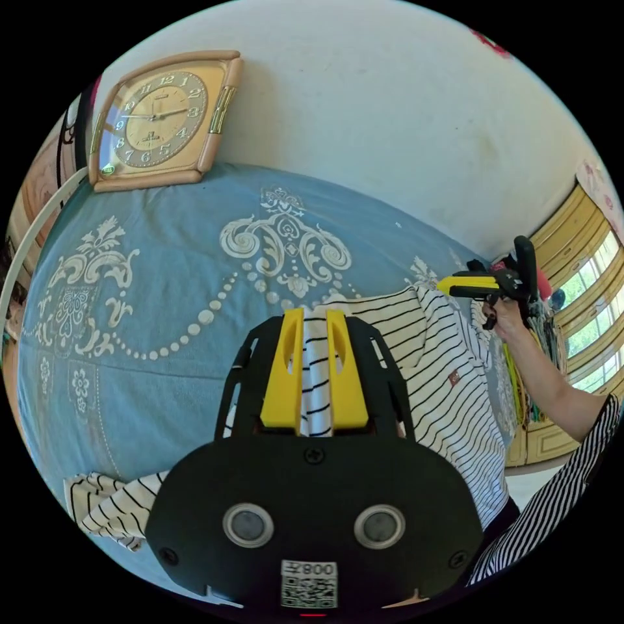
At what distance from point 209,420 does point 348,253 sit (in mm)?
389

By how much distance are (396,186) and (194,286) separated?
2.506 feet

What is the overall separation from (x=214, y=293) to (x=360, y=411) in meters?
0.25

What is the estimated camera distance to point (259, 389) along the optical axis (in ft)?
0.24

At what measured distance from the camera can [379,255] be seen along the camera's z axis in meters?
0.43

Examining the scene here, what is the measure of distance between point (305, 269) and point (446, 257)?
69.1 centimetres

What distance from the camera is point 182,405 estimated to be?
16.6cm

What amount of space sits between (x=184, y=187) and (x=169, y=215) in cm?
11.8

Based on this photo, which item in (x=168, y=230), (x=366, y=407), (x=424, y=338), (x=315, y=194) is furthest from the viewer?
(x=315, y=194)

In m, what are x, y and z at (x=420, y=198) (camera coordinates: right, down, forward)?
(0.460, -0.519, 0.619)

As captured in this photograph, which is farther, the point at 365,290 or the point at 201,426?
the point at 365,290

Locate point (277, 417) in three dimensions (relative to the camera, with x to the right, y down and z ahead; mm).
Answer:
(-14, 38, 63)

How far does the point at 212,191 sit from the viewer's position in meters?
0.33

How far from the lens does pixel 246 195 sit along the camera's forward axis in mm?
356

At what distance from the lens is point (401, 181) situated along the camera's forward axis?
544 mm

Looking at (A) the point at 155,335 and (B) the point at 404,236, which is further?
(B) the point at 404,236

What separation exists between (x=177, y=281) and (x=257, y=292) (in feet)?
0.41

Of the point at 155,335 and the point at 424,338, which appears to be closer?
the point at 155,335

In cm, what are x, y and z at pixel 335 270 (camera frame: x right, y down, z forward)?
(4.1, -9.2, 34.6)

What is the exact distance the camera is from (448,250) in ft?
2.29

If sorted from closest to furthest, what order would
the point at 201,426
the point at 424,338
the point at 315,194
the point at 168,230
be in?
the point at 201,426 → the point at 168,230 → the point at 424,338 → the point at 315,194

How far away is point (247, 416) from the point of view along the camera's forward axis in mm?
62

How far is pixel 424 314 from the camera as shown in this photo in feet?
1.25
